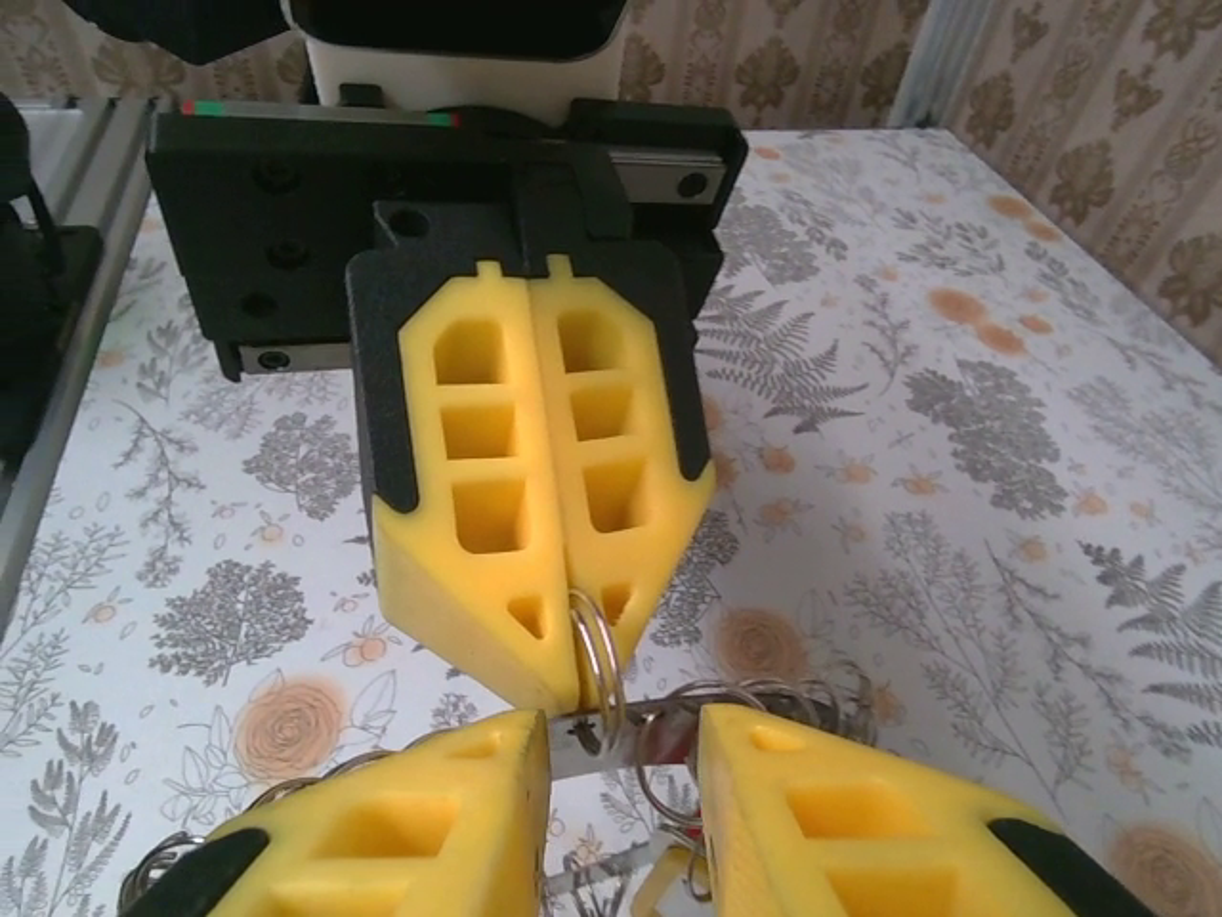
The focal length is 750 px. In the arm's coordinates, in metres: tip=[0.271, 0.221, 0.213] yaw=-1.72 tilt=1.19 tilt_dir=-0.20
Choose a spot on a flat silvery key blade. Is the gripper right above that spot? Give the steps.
Flat silvery key blade: at (608, 738)
Where the gripper would land: below the picture
Error right in the picture ≈ -0.001 m
Error up in the picture ≈ 0.006 m
Picture right, in the arm's axes = (cos(yaw), sin(yaw)) = (cos(-1.72), sin(-1.72)) = (-0.149, -0.989)
Picture up, in the arm's axes = (-sin(yaw), cos(yaw)) = (0.989, -0.149)
Move = error right × picture right + error up × picture up = -0.001 × (-0.149, -0.989) + 0.006 × (0.989, -0.149) = (0.006, 0.000) m
Target = tip + move = (0.271, 0.221) + (0.006, 0.000) = (0.277, 0.221) m
Length of the move = √(0.006² + 0.000²) = 0.006 m
Lined up (within 0.02 m)? 0.006 < 0.02, so yes
